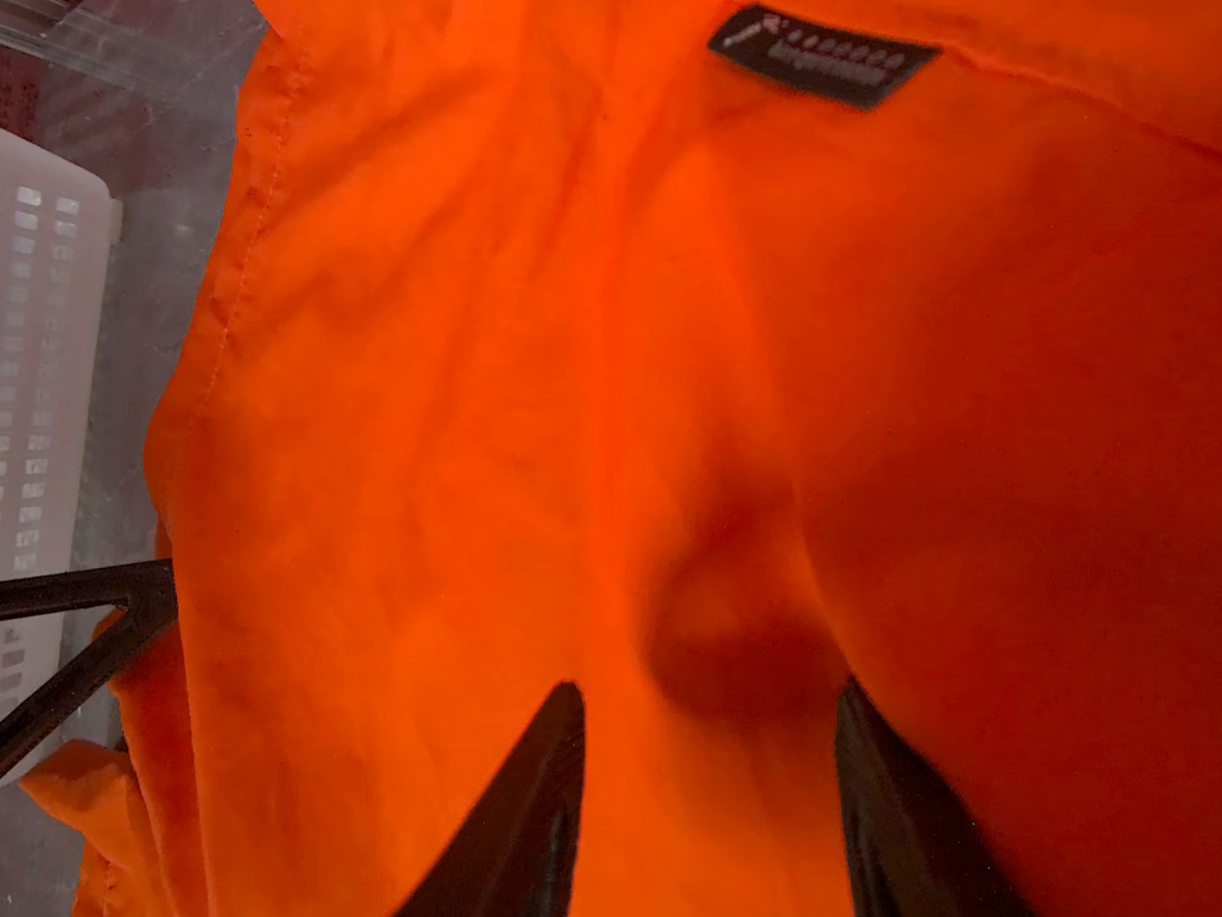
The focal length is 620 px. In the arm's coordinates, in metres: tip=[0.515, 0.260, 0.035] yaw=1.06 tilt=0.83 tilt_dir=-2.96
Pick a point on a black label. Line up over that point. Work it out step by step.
Black label: pixel (823, 55)
Where the gripper would land: (738, 695)
Gap right in the picture: about 0.020 m
Gap up in the picture: about 0.101 m
Picture right, in the arm's axes = (cos(yaw), sin(yaw)) = (cos(1.06), sin(1.06)) = (0.489, 0.872)
Picture up, in the arm's axes = (-sin(yaw), cos(yaw)) = (-0.872, 0.489)
Move = gap right * picture right + gap up * picture up = 0.020 * (0.489, 0.872) + 0.101 * (-0.872, 0.489) = (-0.078, 0.067) m
Goal = tip + move = (0.515, 0.260) + (-0.078, 0.067) = (0.437, 0.327) m
Distance to move = sqrt((-0.078)^2 + 0.067^2) = 0.103 m
Lined up already (within 0.02 m)? 0.103 >= 0.02, so no
